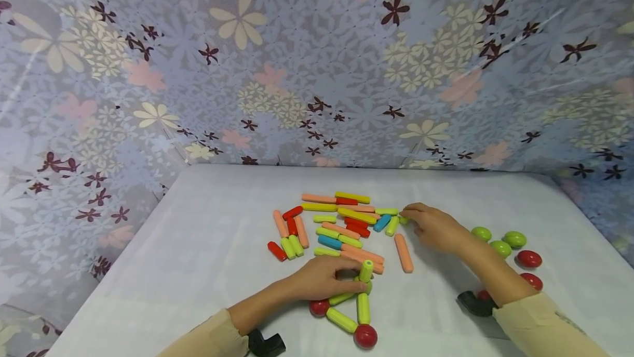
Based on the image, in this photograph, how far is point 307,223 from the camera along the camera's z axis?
570 millimetres

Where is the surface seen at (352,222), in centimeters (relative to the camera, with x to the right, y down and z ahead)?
(8.0, 10.9, 56.8)

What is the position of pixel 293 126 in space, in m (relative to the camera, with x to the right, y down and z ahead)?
(-0.056, -0.137, 0.595)

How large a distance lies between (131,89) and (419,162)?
2.341ft

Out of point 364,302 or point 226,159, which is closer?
point 364,302

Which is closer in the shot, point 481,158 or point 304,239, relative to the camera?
point 304,239

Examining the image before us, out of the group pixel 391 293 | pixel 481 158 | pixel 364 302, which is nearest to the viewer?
pixel 364 302

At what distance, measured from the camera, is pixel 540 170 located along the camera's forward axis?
685mm

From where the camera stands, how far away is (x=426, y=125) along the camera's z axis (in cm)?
53.0

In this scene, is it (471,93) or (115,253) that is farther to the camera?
(115,253)

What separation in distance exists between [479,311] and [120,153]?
73.8 cm

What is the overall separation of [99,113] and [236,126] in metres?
0.266

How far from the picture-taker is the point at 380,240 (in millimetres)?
539

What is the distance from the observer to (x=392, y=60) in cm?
41.3

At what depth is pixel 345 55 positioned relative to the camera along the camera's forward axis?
407mm

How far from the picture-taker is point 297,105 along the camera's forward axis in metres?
0.530

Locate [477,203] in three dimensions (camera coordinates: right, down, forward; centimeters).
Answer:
(38.2, 6.6, 62.0)

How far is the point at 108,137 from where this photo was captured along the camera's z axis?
18.89 inches

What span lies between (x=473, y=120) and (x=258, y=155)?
0.524m

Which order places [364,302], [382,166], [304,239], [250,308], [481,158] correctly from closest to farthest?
1. [250,308]
2. [364,302]
3. [304,239]
4. [481,158]
5. [382,166]

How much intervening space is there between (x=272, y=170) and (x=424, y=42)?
0.510m

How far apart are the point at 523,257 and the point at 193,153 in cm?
82.9

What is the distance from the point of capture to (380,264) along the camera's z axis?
0.492 m
